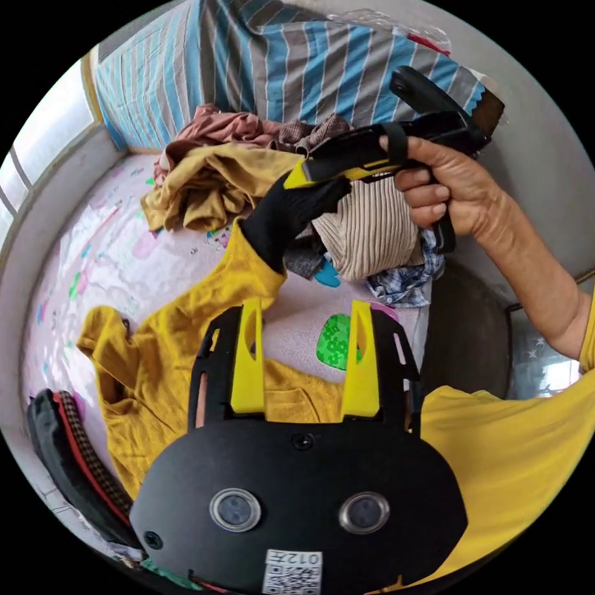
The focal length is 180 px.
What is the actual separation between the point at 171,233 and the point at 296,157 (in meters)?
0.513

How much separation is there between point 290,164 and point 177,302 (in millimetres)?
483

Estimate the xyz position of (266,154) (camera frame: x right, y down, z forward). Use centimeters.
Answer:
(-8.9, -40.7, 42.6)

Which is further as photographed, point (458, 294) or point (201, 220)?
point (458, 294)

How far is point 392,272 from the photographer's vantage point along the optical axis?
1.557ft

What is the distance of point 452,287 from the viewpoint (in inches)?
54.51

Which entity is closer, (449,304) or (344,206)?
(344,206)

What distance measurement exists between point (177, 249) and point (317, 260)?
48.2 centimetres

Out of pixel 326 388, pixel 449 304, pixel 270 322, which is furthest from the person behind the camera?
pixel 449 304

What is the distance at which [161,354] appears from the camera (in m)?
0.388

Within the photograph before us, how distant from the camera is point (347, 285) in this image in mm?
514

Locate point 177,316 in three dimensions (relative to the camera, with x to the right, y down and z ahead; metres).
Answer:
(-0.310, 0.046, 0.411)

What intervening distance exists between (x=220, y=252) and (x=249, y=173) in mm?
259

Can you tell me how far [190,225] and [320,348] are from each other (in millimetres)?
581

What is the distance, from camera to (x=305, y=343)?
45.7cm

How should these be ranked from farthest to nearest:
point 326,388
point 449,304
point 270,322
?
point 449,304, point 270,322, point 326,388

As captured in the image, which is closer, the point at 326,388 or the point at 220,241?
the point at 326,388

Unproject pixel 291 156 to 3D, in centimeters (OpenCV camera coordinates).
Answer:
(-1.7, -39.8, 43.0)

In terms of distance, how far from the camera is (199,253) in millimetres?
543

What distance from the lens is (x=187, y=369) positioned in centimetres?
38.4

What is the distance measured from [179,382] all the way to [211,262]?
0.362 metres

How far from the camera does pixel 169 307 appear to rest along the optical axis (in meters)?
0.421

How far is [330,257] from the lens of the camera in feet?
1.673
